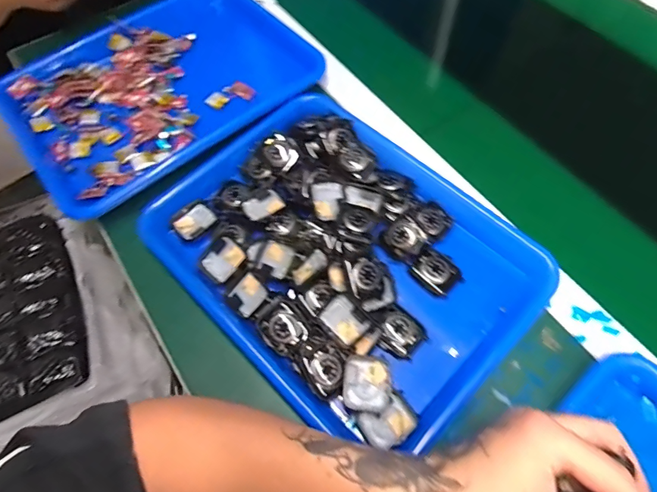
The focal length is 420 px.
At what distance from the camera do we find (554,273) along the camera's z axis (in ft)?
1.197

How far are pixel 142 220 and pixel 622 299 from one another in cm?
51.3

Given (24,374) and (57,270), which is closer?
(24,374)

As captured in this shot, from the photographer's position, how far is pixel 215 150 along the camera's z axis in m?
0.448

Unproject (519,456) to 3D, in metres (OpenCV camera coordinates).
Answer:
(0.101, 0.112, 0.225)

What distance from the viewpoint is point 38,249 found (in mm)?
550

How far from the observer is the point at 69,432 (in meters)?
0.298

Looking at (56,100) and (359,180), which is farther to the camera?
(56,100)

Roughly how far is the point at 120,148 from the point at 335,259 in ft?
0.929

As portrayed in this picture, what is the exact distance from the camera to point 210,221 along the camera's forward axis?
42.7 centimetres

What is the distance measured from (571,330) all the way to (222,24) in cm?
54.4

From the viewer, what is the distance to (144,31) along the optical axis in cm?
52.1

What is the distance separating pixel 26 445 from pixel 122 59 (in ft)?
1.415

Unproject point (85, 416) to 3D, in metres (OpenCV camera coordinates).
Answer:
(-0.177, 0.124, 0.310)

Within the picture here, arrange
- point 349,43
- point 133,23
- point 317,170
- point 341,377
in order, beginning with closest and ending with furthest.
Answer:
1. point 341,377
2. point 317,170
3. point 133,23
4. point 349,43

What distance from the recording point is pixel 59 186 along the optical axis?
1.503 feet

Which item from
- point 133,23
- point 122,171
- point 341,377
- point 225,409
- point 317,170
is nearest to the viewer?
point 225,409

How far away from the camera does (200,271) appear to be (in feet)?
1.339

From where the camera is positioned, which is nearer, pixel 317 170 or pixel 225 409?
pixel 225 409

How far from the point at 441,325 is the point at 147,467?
0.822 feet

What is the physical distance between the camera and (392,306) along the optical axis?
36.6cm

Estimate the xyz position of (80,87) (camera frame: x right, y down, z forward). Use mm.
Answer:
(-294, -189, 504)

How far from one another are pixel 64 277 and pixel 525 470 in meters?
0.539
